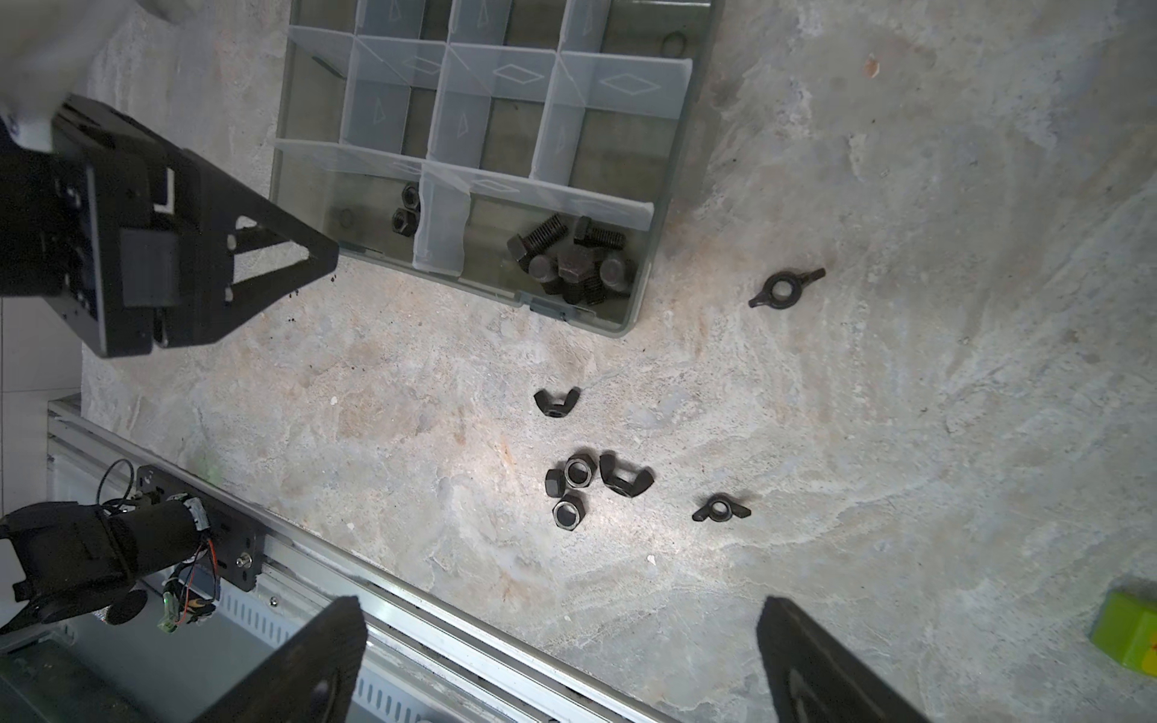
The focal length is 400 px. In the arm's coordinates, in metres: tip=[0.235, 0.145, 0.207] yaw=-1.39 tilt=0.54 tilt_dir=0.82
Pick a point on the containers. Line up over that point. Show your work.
Containers: at (500, 118)
Where the gripper would land: (661, 445)
Offset right in the image ≈ -0.121 m
Offset up in the image ≈ 0.227 m
Image right, in the arm's axes = (cos(yaw), sin(yaw)) = (cos(-1.39), sin(-1.39)) = (0.180, -0.984)
Image up, in the arm's axes = (-sin(yaw), cos(yaw)) = (0.984, 0.180)
Move = offset right · image right + offset up · image up = -0.121 · (0.180, -0.984) + 0.227 · (0.984, 0.180) = (0.202, 0.160) m
Target = tip + move = (0.235, 0.145) + (0.202, 0.160) = (0.437, 0.305) m
Distance to move = √(0.202² + 0.160²) = 0.258 m
Lined up already (within 0.02 m)? 0.258 ≥ 0.02, so no
